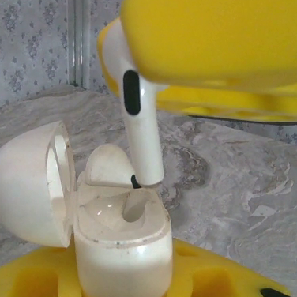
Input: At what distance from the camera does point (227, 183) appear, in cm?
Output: Depth: 46.1cm.
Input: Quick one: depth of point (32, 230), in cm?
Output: Looks like 5.8cm.
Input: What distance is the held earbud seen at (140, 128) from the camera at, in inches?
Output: About 2.2in.
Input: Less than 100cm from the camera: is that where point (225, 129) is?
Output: Yes.
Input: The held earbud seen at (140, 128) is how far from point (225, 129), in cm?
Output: Roughly 58.2cm in a straight line.
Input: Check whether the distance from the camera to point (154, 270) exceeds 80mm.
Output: No.
